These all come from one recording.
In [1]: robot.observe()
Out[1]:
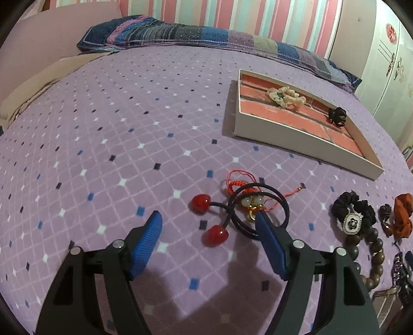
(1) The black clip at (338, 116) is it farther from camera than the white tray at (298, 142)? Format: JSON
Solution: {"result": true}
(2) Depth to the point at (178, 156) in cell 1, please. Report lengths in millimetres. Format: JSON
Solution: {"result_mm": 165}
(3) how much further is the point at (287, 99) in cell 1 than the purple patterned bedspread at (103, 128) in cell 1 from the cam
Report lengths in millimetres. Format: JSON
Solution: {"result_mm": 88}
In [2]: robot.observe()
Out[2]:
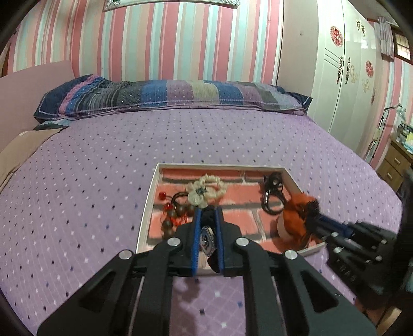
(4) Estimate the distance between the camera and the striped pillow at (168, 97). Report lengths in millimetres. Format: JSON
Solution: {"result_mm": 854}
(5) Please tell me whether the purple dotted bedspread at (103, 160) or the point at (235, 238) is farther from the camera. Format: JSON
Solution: {"result": "purple dotted bedspread at (103, 160)"}
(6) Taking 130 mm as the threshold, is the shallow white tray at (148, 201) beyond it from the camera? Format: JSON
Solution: {"result": true}
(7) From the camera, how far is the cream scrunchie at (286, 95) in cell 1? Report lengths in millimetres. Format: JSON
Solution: {"result_mm": 278}
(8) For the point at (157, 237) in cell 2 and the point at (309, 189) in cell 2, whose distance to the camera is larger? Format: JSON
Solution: {"result": "point at (309, 189) in cell 2"}
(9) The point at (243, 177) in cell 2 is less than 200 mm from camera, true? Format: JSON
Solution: {"result": false}
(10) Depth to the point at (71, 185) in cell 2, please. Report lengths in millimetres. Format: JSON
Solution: {"result_mm": 303}
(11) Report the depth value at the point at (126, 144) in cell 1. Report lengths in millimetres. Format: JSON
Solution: {"result_mm": 168}
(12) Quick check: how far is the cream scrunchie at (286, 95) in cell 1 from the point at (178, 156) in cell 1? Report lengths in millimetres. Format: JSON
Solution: {"result_mm": 261}
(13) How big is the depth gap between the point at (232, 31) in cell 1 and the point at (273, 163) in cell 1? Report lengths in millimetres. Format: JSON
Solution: {"result_mm": 550}
